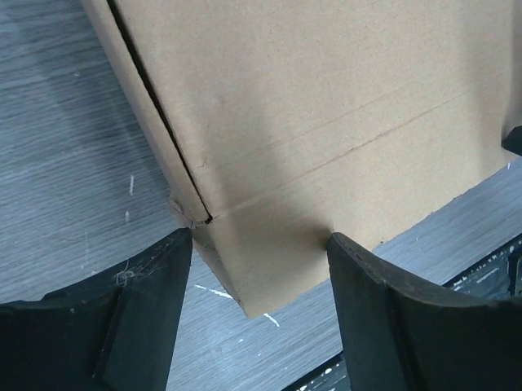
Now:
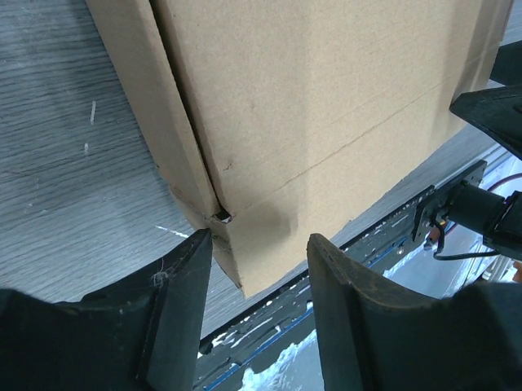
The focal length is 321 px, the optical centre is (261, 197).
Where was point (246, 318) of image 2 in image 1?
[303, 388]
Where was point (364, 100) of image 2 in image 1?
[378, 148]
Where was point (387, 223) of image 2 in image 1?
[468, 278]
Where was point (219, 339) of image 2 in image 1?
out of view
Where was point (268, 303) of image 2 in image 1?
[327, 371]
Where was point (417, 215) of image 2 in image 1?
[511, 268]
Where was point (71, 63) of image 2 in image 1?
[113, 146]
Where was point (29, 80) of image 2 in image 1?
[81, 164]
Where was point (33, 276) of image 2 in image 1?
hidden
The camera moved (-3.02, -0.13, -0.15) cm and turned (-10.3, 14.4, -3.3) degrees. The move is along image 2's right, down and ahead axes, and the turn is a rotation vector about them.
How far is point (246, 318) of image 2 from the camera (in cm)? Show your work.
Match in image 1: (303, 388)
Lens distortion: small
Corrected for the turn = (303, 388) rotated by (10.3, -14.4, 3.3) degrees = (213, 317)
Shift in x = 213 - 246 = -33 px
Pixels from centre = 213 - 261 = -48 px
Depth = (focal length * move right - pixels from centre * move ahead) / shift = (321 * (-3.02) - (-48) * (-0.15)) / (-33) = (-969.42 - 7.2) / (-33) = -976.62 / (-33) = 29.6 cm
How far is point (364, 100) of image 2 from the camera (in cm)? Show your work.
Match in image 1: (378, 148)
Lens distortion: small
Corrected for the turn = (378, 148) rotated by (10.3, -14.4, 3.3) degrees = (300, 96)
Shift in x = 300 - 364 = -64 px
Pixels from centre = 300 - 261 = 39 px
Depth = (focal length * move right - pixels from centre * move ahead) / shift = (321 * (-3.02) - 39 * (-0.15)) / (-64) = (-969.42 - (-5.85)) / (-64) = -963.57 / (-64) = 15.1 cm
